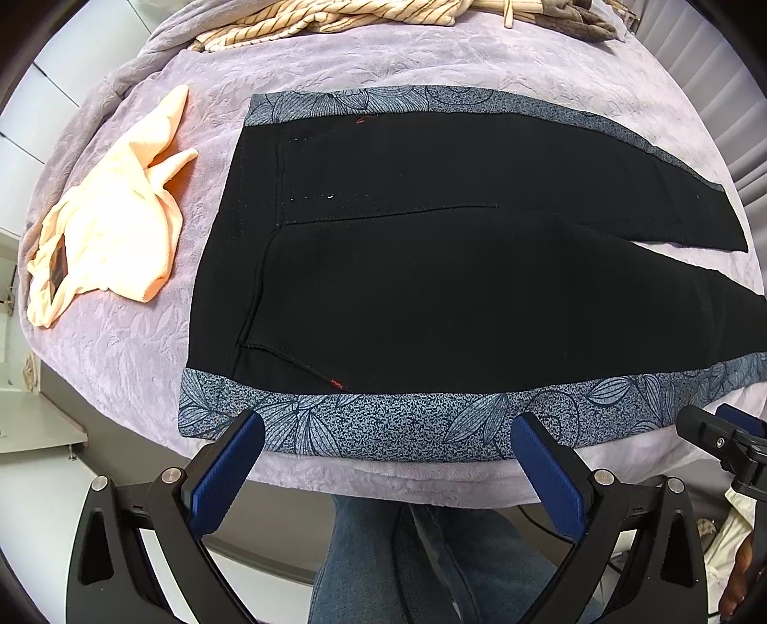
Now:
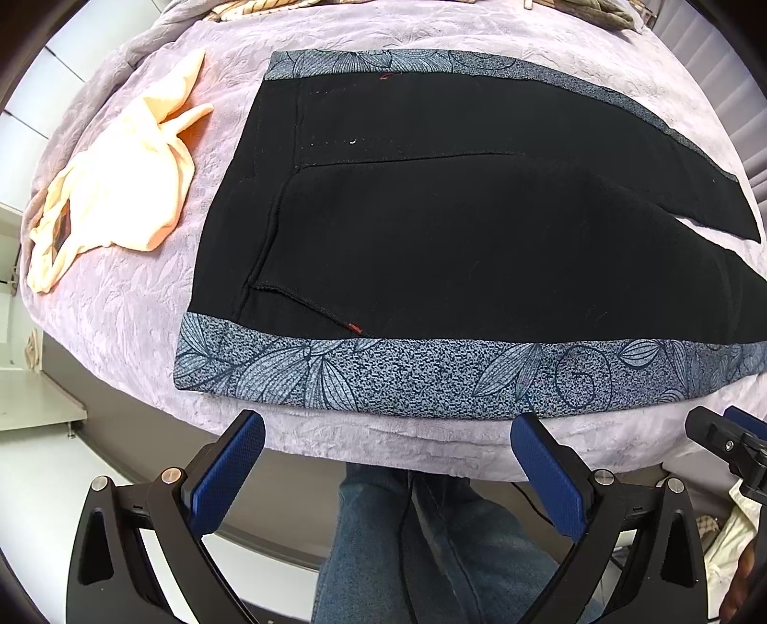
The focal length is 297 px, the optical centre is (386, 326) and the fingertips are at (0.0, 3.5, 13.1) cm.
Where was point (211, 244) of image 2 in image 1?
[204, 304]
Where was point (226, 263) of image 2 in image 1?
[219, 322]
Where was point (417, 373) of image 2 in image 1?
[392, 425]
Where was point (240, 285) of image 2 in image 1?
[232, 344]
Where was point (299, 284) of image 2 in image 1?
[286, 343]
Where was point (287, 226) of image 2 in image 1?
[272, 288]
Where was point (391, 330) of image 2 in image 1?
[370, 385]
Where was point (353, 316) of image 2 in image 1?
[336, 373]
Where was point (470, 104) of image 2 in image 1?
[446, 148]
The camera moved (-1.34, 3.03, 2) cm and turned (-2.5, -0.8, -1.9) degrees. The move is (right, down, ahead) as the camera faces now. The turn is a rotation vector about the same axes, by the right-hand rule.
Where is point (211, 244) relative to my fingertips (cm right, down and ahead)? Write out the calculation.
Match in image 1: (204, 304)
Lens distortion: too large to triangulate
Depth by eye ≈ 20.6 cm
Right of the camera ≈ -14.3 cm
Down from the camera ≈ -6.7 cm
Offset = (right, down, depth) − fingertips = (-14.3, -6.7, 20.6) − (0.0, 3.5, 13.1) = (-14.3, -10.2, 7.5) cm
Between the fingers? no
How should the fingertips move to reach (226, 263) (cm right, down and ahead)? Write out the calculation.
Match in image 1: (219, 322)
Lens distortion: too large to triangulate
Depth by eye ≈ 19.9 cm
Right of the camera ≈ -12.1 cm
Down from the camera ≈ -4.7 cm
Offset = (right, down, depth) − fingertips = (-12.1, -4.7, 19.9) − (0.0, 3.5, 13.1) = (-12.1, -8.2, 6.8) cm
Between the fingers? no
